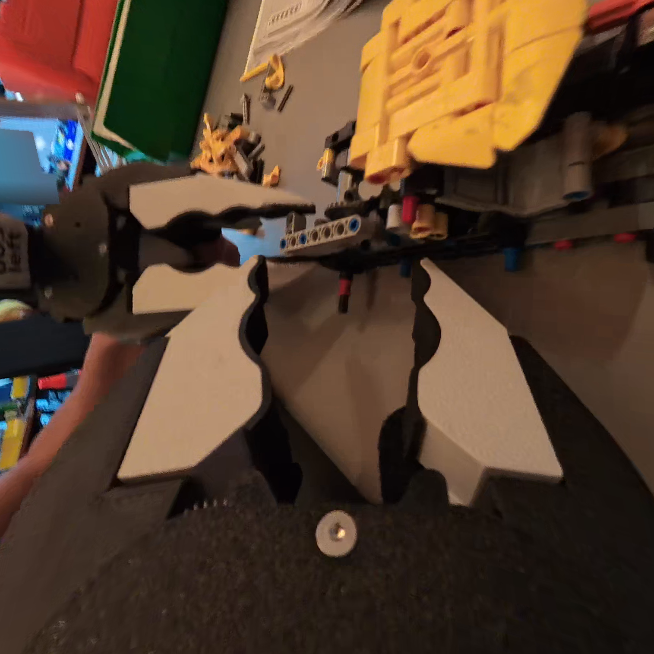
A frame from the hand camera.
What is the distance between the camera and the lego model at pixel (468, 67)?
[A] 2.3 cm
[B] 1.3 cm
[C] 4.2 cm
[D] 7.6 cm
D
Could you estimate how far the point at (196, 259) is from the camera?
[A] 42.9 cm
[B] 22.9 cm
B
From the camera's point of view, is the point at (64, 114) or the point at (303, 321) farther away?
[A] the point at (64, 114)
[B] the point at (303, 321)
A
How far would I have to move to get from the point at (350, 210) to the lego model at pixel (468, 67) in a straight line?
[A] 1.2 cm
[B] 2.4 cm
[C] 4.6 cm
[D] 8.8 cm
D
